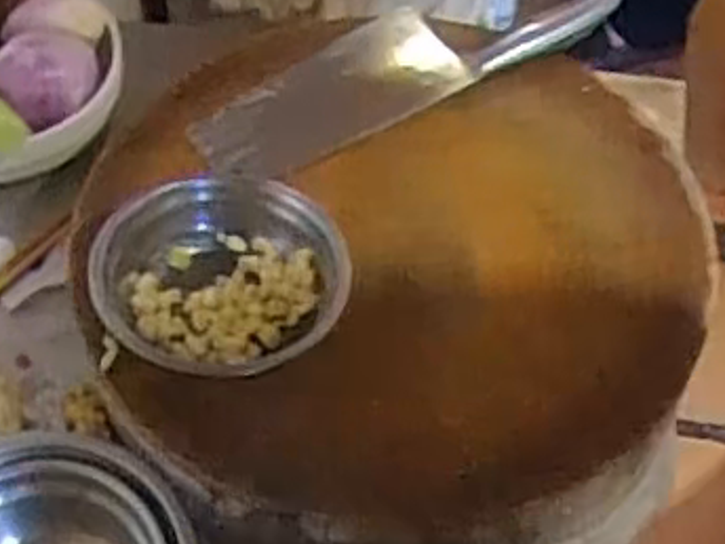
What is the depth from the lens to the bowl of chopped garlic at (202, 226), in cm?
69.4
